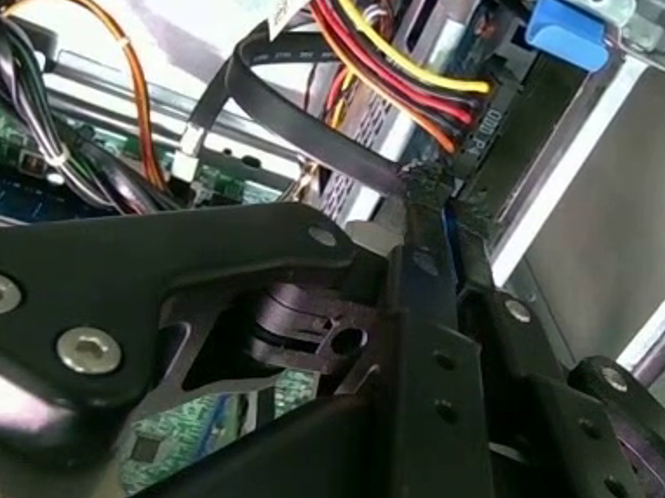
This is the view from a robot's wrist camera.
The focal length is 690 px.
- i need the depth for point column 411, row 347
Measure in centimetres. Digits only.
= 9.1
- Which one is more in the foreground, point column 444, row 195 or point column 32, row 54?
= point column 444, row 195
- Roughly how far is point column 411, row 347 from point column 32, row 54 in the actual scene (centimetres)? Digits only.
= 18.3
- From the camera's point of view, is point column 133, row 201 or point column 96, row 74 farther away?
= point column 96, row 74
- How far is point column 528, row 77 from me, looking through this camera (centimetres)? Digits only.
= 15.1
- Could you work out the distance between point column 528, row 77 and point column 133, row 201 (centimetres)? Digits only.
= 15.6
- What is the distance between the camera and point column 491, row 343 (centimetres)? Digits only.
= 11.3
